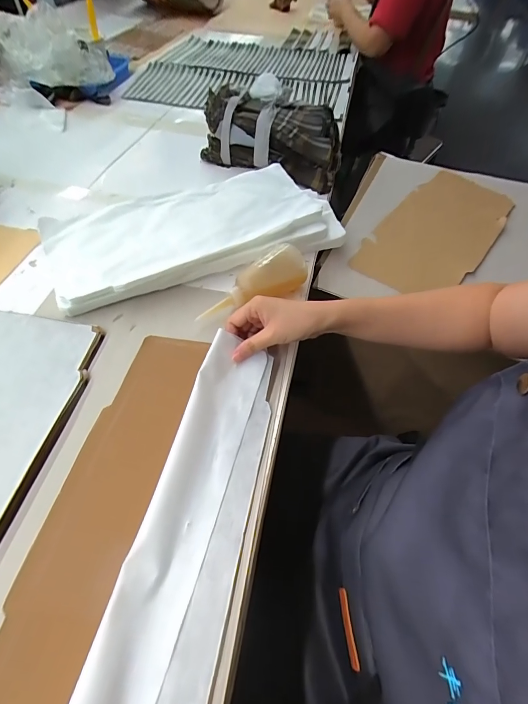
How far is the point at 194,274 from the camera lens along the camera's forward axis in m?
0.535

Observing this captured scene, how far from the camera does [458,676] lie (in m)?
0.201

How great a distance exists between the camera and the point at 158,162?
0.806 meters

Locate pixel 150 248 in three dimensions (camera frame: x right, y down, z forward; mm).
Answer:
(-177, -162, 564)

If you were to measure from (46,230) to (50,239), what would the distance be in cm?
1.3

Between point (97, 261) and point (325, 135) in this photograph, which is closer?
point (97, 261)

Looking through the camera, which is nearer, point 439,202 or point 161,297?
point 161,297

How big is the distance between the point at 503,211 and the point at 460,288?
0.459 metres

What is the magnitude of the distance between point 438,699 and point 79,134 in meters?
1.036

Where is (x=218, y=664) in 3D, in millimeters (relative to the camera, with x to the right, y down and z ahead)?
(-37, 255, 295)

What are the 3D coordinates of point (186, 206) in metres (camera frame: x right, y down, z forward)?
(-0.123, -0.231, 0.571)

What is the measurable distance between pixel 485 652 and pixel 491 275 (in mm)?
886

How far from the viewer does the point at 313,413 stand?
0.886m

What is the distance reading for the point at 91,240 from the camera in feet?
1.807

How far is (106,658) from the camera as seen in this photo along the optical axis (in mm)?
286

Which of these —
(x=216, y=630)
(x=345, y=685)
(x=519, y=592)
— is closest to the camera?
(x=519, y=592)

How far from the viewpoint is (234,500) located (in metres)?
0.370

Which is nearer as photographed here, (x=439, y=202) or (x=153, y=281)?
(x=153, y=281)

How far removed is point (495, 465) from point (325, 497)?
1.001ft

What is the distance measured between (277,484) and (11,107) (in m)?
1.044

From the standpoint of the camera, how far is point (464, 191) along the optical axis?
76.8cm

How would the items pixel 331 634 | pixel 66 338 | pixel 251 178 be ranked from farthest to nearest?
1. pixel 251 178
2. pixel 66 338
3. pixel 331 634

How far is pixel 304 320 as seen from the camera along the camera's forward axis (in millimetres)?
422
